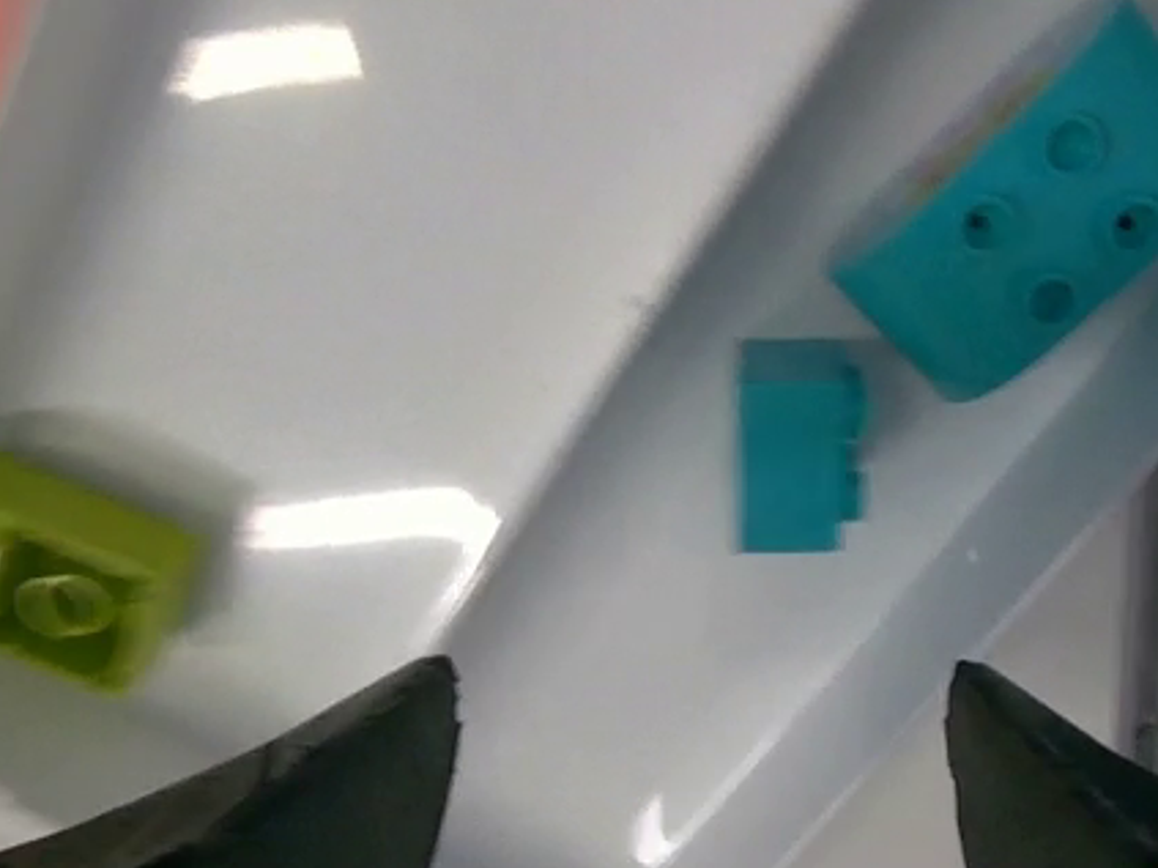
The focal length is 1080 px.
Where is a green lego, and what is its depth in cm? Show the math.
Position in the image: (61, 576)
Endpoints: (19, 658), (89, 488)
Span in pixels = sqrt((89 - 19)^2 + (658 - 488)^2) = 184 px
True span: about 3.6 cm
Depth = focal length * true span / span in pixels = 1080 * 3.6 / 184 = 21.1 cm
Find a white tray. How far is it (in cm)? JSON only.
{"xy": [370, 283], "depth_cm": 20.4}
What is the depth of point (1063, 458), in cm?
20.2
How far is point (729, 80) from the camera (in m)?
0.188
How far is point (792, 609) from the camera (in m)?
0.234
